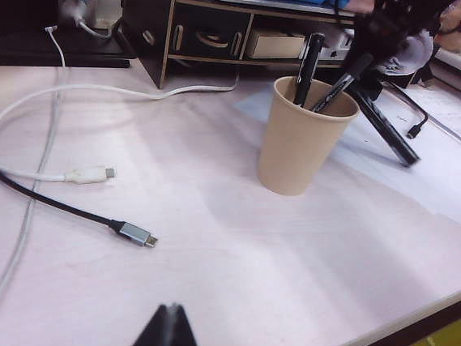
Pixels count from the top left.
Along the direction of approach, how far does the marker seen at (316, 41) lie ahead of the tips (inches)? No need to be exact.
~10 inches

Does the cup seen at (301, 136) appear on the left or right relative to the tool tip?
Right

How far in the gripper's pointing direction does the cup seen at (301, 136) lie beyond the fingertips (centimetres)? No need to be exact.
~22 centimetres

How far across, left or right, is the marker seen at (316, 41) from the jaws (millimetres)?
98 millimetres to the right

